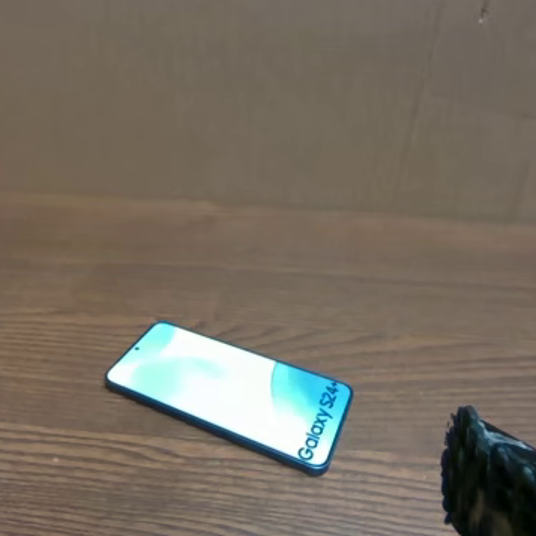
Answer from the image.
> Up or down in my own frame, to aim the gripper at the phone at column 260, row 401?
down
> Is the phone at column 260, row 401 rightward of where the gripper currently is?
Yes
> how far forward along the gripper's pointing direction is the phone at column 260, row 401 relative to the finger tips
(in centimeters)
17.5
